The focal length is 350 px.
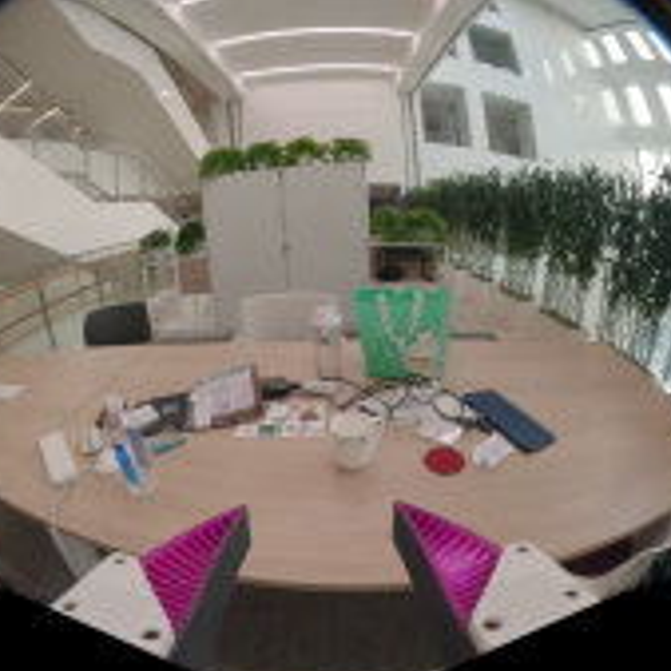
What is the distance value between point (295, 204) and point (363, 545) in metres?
3.083

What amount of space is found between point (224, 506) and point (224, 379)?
484 millimetres

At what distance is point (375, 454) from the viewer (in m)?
0.703

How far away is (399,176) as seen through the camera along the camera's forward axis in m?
7.731

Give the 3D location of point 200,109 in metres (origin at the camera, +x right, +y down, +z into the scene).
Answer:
(-3.204, -5.769, 6.726)

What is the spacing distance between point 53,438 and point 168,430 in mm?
350

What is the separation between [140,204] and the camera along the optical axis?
4.831 meters

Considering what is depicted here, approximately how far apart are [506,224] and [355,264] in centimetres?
193.5

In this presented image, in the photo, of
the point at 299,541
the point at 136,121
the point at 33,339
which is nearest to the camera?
the point at 299,541

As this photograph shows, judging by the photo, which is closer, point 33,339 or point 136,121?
point 33,339

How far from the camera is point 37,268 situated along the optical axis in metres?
2.727

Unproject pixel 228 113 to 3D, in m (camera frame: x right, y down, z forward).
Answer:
(-2.594, -5.772, 7.153)

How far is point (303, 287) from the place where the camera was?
132.56 inches

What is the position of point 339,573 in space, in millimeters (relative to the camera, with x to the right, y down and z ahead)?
(10, 348, 424)

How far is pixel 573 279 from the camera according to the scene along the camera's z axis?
8.609 ft

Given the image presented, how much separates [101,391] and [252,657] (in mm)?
1091

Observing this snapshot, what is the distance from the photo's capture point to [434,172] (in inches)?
271.91

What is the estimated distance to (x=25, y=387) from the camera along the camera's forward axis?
1.024 m

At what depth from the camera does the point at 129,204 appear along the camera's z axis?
4.479 metres

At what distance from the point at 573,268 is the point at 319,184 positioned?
2461 mm

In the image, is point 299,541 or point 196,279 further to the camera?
point 196,279

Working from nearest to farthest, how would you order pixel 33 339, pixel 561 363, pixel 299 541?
pixel 299 541 → pixel 561 363 → pixel 33 339
